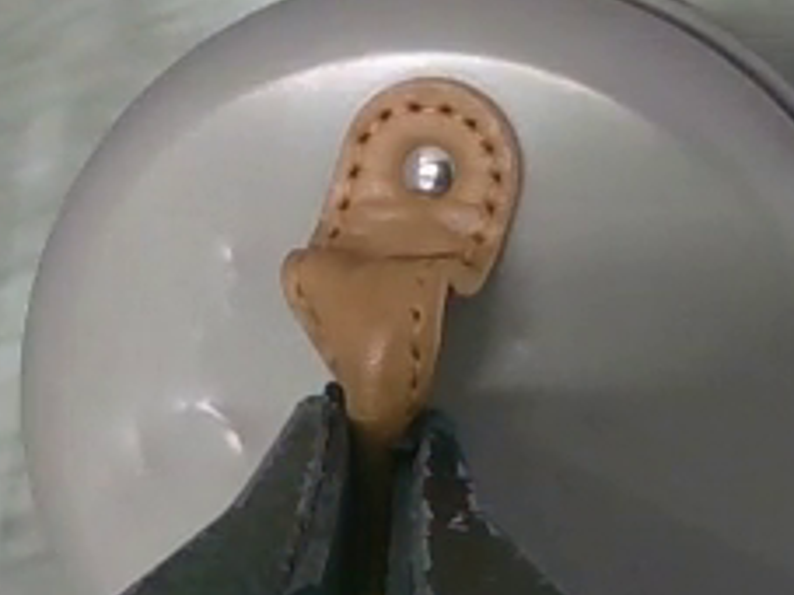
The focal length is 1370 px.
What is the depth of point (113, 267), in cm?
15.7
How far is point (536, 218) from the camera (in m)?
0.149
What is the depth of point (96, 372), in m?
0.158
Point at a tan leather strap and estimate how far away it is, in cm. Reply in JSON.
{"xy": [403, 243], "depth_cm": 14.6}
